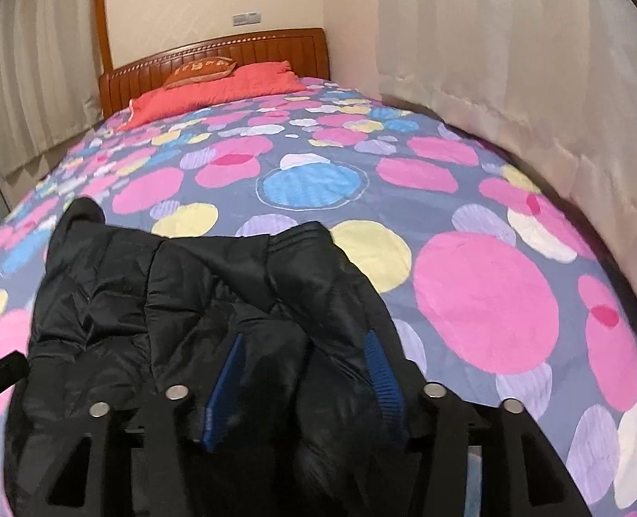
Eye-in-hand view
> Along the viewing direction, how far away is the headboard near 222,49 in cm?
The depth is 124.8 cm.
> Measure how far the brown cushion near 203,70 and the bed near 486,200 are from each other. Use cm.
133.1 cm
> Identify the one closer to the camera: the brown cushion near 203,70 or the bed near 486,200.
the bed
> Estimate how far from the lens the surface at 75,329 is. Use cm.
About 13.1 cm.
> Depth check: which is nearer the camera, the surface at 325,31 or the surface at 456,371?
It looks like the surface at 456,371 is nearer.
> Need to know how much deeper the surface at 148,81 is than the surface at 488,327. Use cm.
101.3 cm, approximately.
